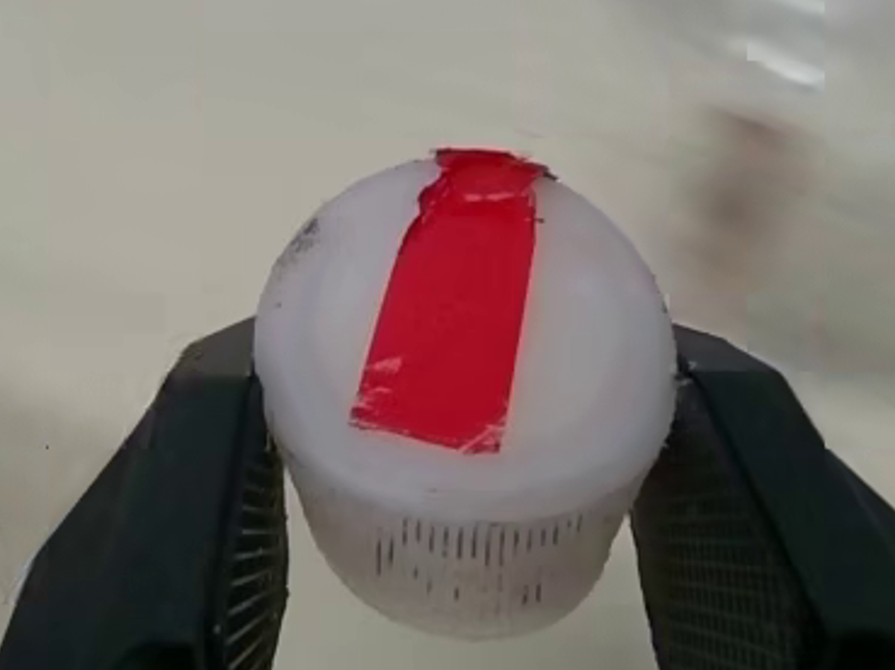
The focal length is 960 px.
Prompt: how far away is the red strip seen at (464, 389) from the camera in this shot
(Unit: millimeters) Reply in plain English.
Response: 70 millimetres.

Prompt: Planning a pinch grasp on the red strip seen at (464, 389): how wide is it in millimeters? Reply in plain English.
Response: About 11 millimetres across.

